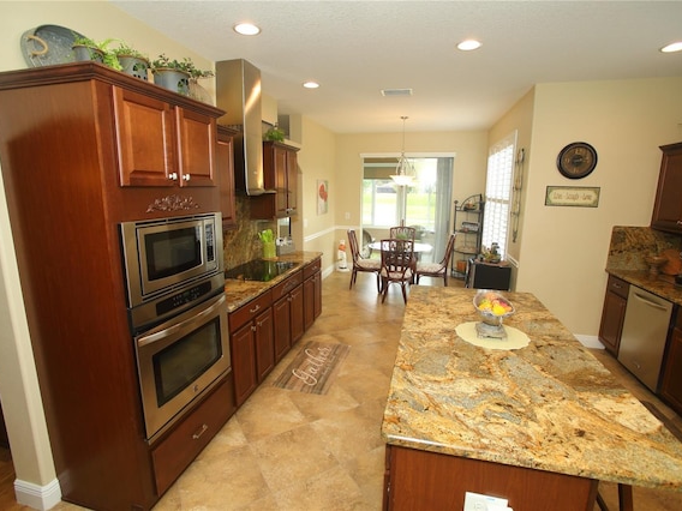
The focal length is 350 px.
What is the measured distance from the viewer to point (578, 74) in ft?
11.2

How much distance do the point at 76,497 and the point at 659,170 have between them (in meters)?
5.46

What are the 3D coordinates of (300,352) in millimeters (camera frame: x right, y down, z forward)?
(-442, 1059, 3841)

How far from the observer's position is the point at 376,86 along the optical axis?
3850 millimetres

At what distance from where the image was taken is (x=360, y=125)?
6.25m

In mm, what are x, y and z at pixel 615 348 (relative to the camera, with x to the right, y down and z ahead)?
(2828, 958, 3632)

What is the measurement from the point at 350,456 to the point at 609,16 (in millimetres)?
3326

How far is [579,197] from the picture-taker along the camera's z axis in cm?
379

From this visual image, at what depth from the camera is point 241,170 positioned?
10.4 feet

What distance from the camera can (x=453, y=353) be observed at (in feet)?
5.85

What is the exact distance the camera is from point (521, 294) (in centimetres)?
277

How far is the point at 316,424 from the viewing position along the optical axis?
106 inches

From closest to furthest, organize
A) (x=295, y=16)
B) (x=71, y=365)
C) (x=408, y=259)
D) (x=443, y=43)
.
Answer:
(x=71, y=365) < (x=295, y=16) < (x=443, y=43) < (x=408, y=259)

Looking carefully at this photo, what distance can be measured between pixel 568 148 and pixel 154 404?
432 cm

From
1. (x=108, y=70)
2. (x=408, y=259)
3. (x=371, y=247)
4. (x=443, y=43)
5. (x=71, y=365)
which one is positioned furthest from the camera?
(x=371, y=247)

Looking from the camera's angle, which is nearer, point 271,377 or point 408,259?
point 271,377

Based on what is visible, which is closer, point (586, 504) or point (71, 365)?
point (586, 504)

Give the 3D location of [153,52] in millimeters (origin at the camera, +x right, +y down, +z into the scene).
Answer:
(-1341, -1453, 2488)

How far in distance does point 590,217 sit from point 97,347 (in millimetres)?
4498

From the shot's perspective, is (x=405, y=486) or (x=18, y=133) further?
(x=18, y=133)

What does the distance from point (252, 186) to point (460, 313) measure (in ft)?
6.99

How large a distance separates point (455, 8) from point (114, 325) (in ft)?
8.62

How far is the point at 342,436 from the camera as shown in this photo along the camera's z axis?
2550mm
